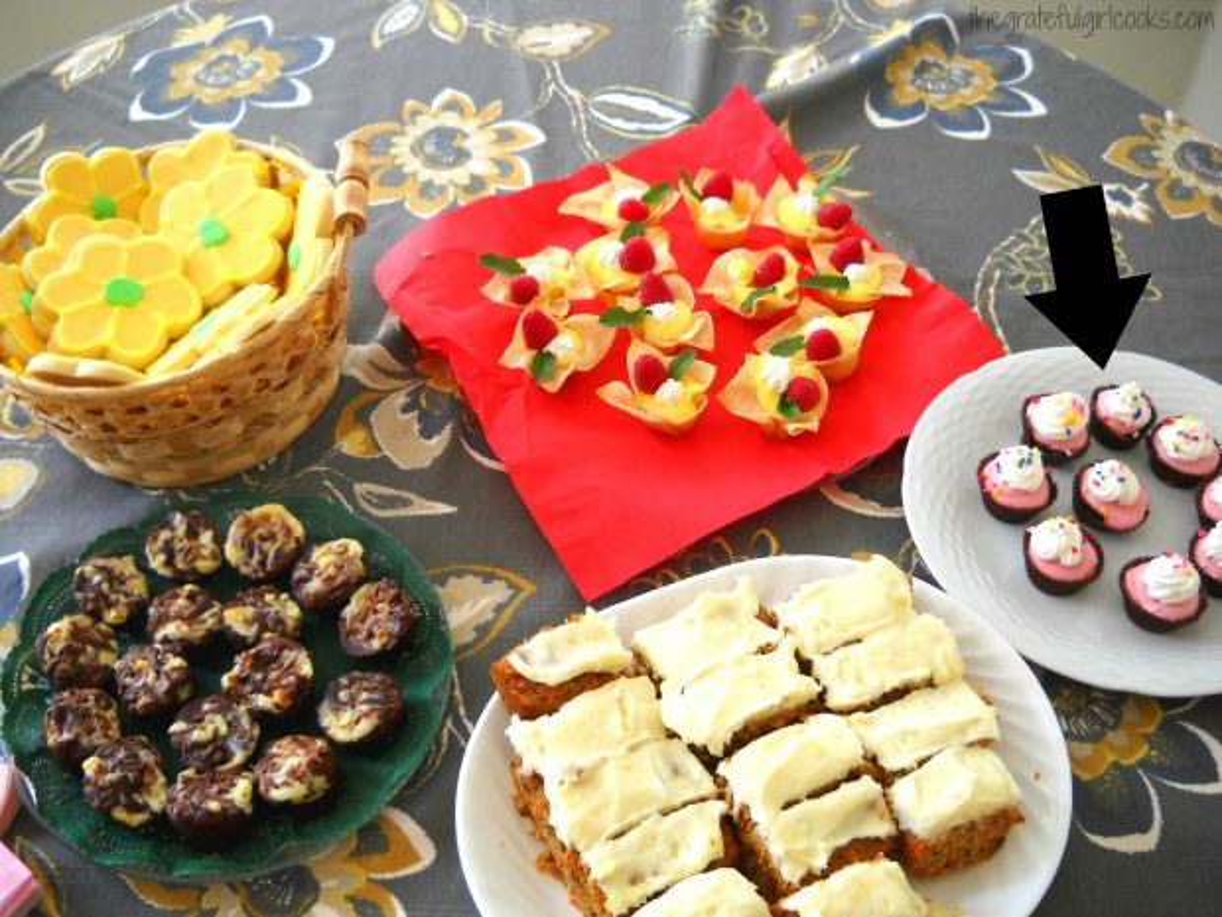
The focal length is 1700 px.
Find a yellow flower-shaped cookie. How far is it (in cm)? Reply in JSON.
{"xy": [117, 300], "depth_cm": 82.9}
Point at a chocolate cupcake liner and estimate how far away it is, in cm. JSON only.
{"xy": [1146, 616], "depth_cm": 79.0}
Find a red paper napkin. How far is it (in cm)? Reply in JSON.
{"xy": [611, 450], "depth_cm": 87.7}
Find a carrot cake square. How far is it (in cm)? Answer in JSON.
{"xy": [925, 724], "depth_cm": 73.5}
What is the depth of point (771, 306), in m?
0.93
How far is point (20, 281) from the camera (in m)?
0.84
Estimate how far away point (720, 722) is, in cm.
73.4
